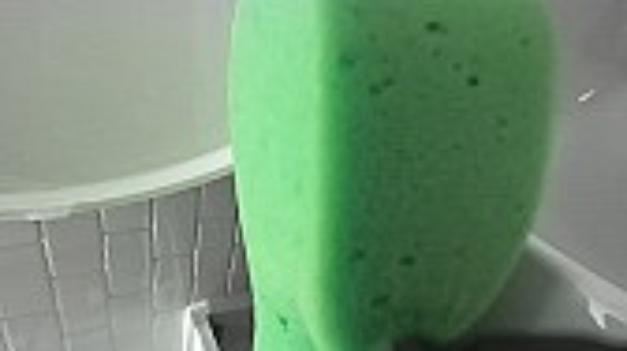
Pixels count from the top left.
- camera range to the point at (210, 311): 71.7 centimeters
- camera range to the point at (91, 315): 60.9 centimeters
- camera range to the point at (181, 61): 21.7 centimeters
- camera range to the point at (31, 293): 53.5 centimeters
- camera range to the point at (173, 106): 22.3 centimeters
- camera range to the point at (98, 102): 21.0 centimeters
